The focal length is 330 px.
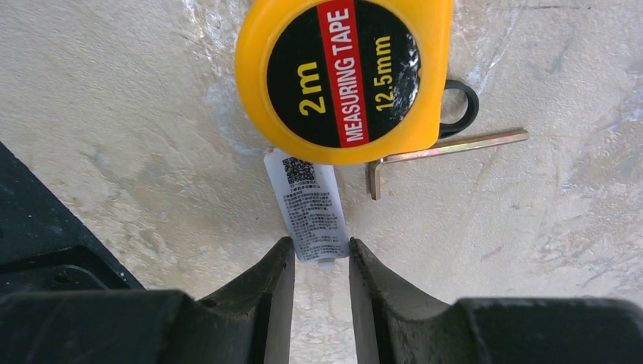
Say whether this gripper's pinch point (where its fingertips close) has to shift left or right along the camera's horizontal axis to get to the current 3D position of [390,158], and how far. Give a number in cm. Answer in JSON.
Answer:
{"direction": "right", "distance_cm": 2.6}

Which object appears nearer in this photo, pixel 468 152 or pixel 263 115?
pixel 263 115

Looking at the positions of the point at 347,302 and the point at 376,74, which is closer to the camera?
the point at 376,74

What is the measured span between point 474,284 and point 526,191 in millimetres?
78

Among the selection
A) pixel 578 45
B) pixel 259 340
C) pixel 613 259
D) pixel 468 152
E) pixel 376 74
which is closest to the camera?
pixel 259 340

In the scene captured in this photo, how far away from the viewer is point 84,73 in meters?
0.098

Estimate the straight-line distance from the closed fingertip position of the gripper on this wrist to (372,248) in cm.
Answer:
3.2

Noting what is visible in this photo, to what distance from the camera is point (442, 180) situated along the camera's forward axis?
140 mm

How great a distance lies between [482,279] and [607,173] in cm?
8.7

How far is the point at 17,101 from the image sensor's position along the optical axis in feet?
0.336

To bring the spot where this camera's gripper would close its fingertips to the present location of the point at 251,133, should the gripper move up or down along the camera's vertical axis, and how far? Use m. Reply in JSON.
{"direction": "up", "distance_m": 0.045}

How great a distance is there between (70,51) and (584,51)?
159 mm

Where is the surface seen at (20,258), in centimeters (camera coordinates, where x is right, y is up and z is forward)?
(-14.5, -3.4, 15.4)

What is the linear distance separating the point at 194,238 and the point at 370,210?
82 millimetres

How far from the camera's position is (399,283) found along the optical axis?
90 mm

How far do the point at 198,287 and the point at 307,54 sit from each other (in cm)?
14.8

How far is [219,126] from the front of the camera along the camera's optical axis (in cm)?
11.4

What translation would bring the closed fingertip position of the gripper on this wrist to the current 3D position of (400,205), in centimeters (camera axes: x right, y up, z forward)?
(3.5, 1.7, 0.0)

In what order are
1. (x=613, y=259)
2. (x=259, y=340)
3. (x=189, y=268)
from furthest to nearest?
(x=613, y=259) > (x=189, y=268) > (x=259, y=340)

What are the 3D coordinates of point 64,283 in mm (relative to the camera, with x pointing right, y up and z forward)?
(-135, -50, 167)

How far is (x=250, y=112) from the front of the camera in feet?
0.292

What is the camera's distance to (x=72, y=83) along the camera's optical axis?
10.0cm

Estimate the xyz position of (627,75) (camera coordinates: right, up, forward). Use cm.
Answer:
(10.5, 3.9, 11.4)

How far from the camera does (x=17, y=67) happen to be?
3.77 inches

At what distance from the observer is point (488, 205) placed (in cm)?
15.3

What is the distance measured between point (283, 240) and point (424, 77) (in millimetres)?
81

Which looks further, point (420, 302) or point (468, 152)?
point (468, 152)
